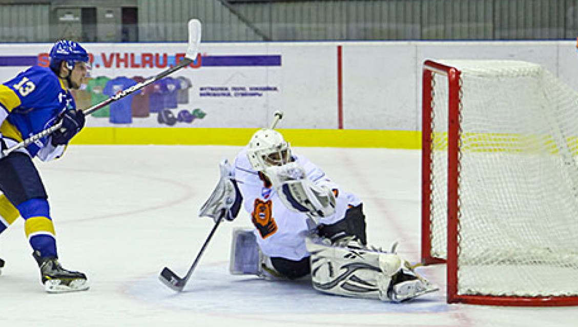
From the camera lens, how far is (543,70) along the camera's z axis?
7.50 m

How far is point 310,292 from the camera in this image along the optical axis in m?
7.36

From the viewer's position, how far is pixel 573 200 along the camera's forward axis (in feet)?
25.3

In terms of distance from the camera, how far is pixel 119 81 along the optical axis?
18.3 m

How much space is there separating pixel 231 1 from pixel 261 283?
50.2 ft

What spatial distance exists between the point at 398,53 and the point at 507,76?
10.2m

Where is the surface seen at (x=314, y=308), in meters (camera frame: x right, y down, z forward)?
(0.09, 0.49, 6.85)

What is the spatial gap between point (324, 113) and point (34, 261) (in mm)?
9269

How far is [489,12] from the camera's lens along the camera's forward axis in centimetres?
1970

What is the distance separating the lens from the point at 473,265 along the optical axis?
7.93m

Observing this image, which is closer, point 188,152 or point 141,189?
point 141,189

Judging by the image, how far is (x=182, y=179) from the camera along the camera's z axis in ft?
45.7

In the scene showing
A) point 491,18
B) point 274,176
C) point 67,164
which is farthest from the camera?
point 491,18

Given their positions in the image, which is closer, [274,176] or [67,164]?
[274,176]

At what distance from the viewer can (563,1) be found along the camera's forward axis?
1810cm

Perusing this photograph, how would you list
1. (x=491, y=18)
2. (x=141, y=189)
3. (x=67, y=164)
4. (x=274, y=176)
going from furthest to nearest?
(x=491, y=18)
(x=67, y=164)
(x=141, y=189)
(x=274, y=176)

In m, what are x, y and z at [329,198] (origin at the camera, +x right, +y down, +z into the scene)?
(0.13, 0.12, 6.77)

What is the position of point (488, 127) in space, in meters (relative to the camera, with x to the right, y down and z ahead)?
(0.99, -0.18, 10.01)

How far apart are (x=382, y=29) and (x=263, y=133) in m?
11.4

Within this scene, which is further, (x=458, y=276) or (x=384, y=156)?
(x=384, y=156)

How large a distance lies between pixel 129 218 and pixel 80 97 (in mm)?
7641

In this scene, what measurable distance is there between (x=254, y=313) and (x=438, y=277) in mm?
1376

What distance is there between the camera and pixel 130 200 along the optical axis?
40.0 feet
